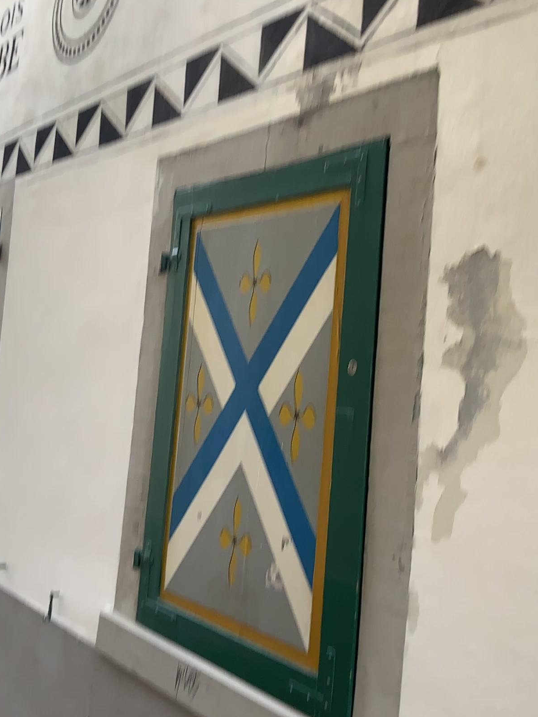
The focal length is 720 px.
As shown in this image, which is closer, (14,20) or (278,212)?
(278,212)

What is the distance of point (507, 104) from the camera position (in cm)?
163

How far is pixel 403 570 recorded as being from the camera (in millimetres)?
1715

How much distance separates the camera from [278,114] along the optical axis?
2210 millimetres

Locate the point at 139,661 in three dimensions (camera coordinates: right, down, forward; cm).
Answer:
(-42, 98, 236)

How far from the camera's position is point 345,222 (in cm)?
196

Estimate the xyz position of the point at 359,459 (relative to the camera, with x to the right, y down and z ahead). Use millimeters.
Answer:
(229, 256, 1839)

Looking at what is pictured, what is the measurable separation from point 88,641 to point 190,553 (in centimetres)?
65

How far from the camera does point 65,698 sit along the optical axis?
2673 millimetres

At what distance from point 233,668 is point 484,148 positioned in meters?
1.55

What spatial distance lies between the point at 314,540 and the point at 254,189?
1091 millimetres

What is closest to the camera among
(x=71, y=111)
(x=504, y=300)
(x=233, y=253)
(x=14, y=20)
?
(x=504, y=300)

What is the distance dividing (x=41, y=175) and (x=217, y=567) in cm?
218

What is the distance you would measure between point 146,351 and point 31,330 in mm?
966

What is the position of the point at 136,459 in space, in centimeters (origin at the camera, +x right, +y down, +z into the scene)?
(-48, 36, 261)

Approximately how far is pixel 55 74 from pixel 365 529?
2.82m

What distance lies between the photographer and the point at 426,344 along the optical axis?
1.72m

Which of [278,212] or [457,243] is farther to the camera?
[278,212]

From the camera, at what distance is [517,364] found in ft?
5.09

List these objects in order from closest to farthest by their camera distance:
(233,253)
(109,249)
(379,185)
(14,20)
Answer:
(379,185), (233,253), (109,249), (14,20)

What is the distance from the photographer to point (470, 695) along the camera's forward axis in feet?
5.07

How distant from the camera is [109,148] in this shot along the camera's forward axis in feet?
9.74

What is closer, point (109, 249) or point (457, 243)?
point (457, 243)
